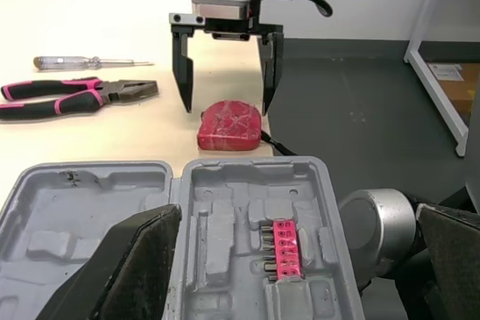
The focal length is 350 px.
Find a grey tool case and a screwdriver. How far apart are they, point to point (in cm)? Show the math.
Grey tool case: at (223, 309), depth ≈ 22.7 cm
Screwdriver: at (43, 62), depth ≈ 39.2 cm
Difference across the image ≈ 32.1 cm
Depth difference = 39.2 - 22.7 = 16.5 cm
Distance = sqrt(difference across the image^2 + depth difference^2) = sqrt(32.1^2 + 16.5^2) = 36.1 cm
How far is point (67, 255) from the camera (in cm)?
23.1
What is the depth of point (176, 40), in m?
0.305
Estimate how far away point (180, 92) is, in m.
0.326
